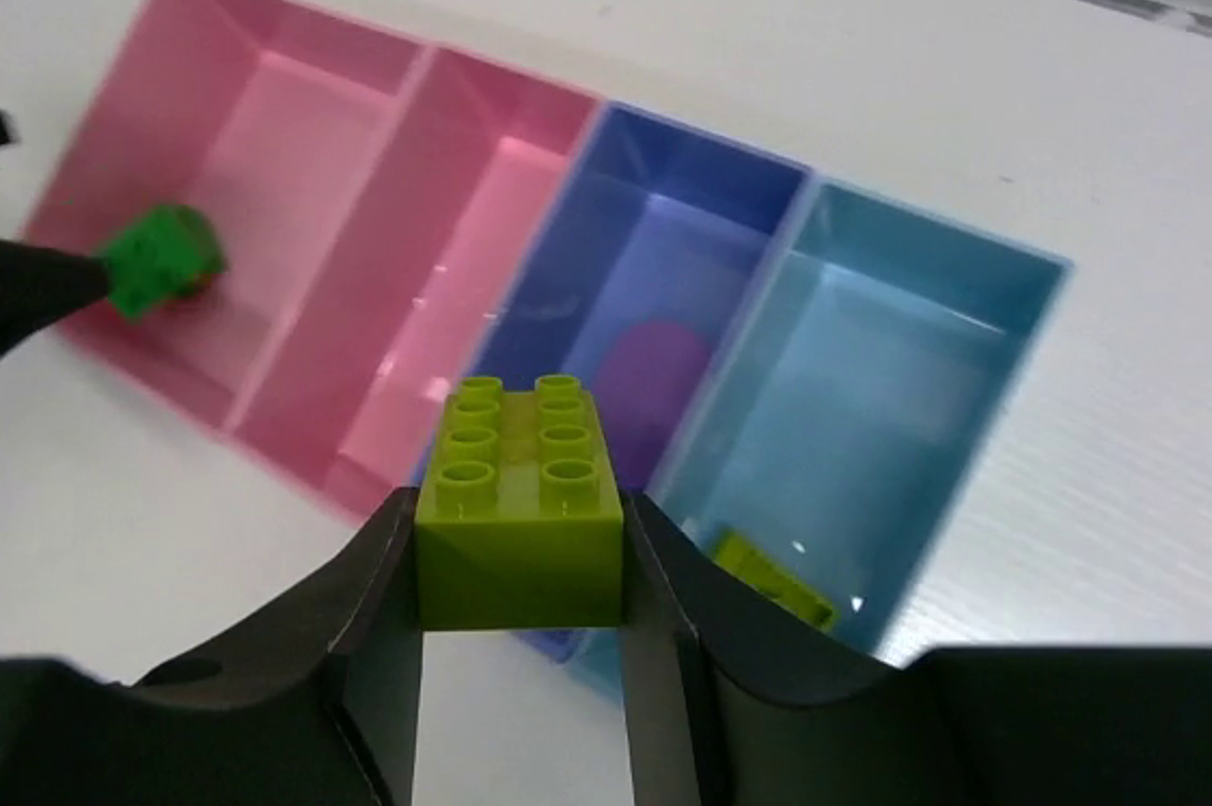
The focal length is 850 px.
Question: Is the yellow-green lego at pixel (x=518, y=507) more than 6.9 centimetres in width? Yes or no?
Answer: No

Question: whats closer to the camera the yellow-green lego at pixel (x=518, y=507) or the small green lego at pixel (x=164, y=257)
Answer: The yellow-green lego

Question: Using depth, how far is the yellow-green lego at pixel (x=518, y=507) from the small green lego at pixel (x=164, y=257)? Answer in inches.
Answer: 12.1 inches

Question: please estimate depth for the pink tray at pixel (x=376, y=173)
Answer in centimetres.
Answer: 31.0 centimetres

